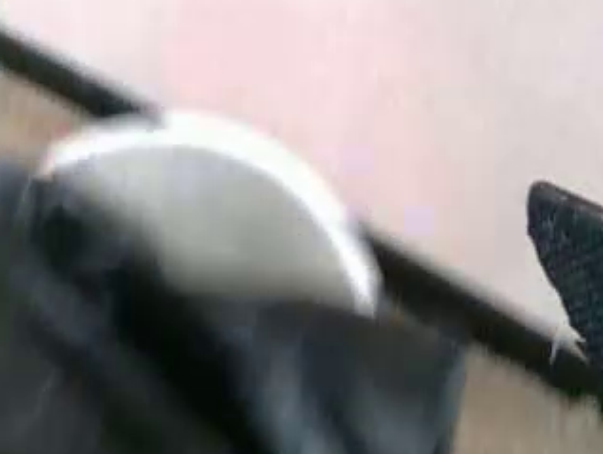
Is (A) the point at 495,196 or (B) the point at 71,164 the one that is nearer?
(B) the point at 71,164

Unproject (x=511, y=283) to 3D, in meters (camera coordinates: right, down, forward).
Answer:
(0.203, 0.041, 0.663)

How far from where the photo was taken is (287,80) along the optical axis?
66.5 cm

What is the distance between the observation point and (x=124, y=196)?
1.444 feet

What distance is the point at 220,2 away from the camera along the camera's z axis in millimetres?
653

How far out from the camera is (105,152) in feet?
1.38

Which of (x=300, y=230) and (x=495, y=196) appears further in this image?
(x=495, y=196)

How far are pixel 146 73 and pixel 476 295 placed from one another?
0.43 meters

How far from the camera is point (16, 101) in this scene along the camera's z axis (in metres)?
0.83

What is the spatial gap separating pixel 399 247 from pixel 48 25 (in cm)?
51.0

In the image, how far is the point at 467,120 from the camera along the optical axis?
1.953 feet

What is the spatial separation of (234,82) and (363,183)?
0.17 meters

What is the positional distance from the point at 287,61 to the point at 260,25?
40 mm

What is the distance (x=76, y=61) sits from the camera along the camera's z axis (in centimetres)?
80.5

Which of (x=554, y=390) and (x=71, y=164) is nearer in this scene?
(x=71, y=164)

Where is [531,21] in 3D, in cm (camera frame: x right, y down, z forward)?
(18.0, -12.4, 52.6)

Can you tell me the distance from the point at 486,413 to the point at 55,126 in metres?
0.59

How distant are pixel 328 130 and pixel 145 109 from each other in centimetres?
26.0

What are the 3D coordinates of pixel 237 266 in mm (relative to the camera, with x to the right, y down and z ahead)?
(-51, 23, 484)

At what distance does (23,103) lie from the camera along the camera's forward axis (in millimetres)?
830

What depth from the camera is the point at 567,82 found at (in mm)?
538
